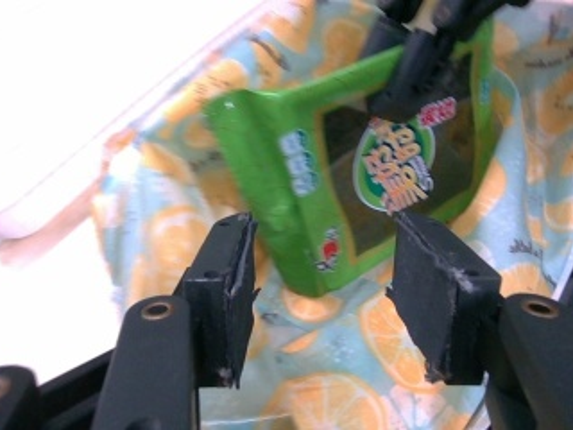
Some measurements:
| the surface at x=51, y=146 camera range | 26.9 cm. |
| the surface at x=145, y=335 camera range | 6.3 cm. |
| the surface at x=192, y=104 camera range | 19.8 cm. |
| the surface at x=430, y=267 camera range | 8.0 cm. |
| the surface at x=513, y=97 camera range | 19.3 cm. |
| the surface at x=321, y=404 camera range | 15.8 cm. |
